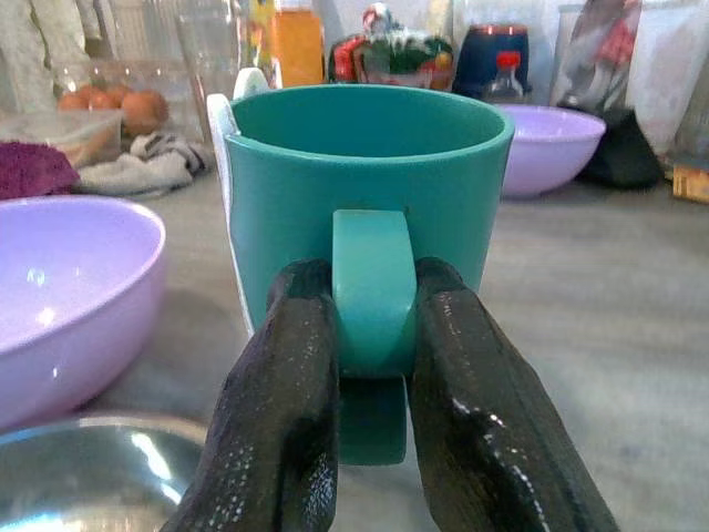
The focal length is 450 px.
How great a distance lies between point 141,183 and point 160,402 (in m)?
0.30

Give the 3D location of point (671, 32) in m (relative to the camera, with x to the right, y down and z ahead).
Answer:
(0.285, -0.206, 0.409)

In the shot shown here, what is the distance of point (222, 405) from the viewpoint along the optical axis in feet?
0.20

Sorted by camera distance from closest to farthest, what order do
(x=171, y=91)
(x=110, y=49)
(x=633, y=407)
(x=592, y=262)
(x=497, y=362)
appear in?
1. (x=497, y=362)
2. (x=633, y=407)
3. (x=592, y=262)
4. (x=171, y=91)
5. (x=110, y=49)

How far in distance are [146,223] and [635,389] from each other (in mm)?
246

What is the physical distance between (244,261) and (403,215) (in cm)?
5.3

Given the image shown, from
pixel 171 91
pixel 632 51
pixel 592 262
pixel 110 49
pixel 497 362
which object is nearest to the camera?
pixel 497 362

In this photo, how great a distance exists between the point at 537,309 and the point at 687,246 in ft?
0.47

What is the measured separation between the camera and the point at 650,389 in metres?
0.20

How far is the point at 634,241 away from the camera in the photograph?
1.050 feet

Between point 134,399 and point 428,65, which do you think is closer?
point 134,399

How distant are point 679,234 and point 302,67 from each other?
1.186 feet

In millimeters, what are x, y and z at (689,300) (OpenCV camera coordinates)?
(188, 23, 255)

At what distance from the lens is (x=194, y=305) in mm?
263

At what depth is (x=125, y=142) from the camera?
0.55 m

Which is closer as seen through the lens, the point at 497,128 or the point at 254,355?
the point at 254,355

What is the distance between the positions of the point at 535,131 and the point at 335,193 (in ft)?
1.33

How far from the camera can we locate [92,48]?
2.561 ft

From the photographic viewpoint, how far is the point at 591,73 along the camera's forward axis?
0.46 meters

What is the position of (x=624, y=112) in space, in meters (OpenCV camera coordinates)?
(0.241, -0.133, 0.405)

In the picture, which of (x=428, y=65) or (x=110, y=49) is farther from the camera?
(x=110, y=49)

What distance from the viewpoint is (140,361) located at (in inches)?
8.55

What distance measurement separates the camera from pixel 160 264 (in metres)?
0.18
